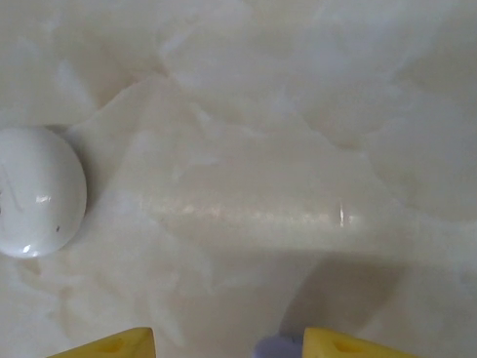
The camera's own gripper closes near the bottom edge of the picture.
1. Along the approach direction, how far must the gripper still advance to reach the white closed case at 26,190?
Close to 0.052 meters.
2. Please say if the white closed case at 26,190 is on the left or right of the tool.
left
